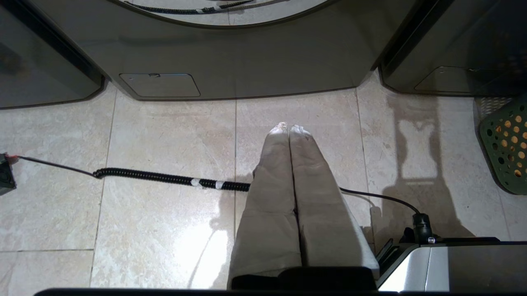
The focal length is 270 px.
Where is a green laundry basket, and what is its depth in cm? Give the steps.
Position in the image: (504, 126)
Endpoints: (502, 106), (502, 187)
Apparent size = 187 - 106 = 81 px
True size ≈ 19.5 cm
Depth = focal length × true size / apparent size = 270 × 19.5 / 81 = 65.0 cm
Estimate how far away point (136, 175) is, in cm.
66.3
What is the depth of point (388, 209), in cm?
65.3
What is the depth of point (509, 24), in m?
0.469
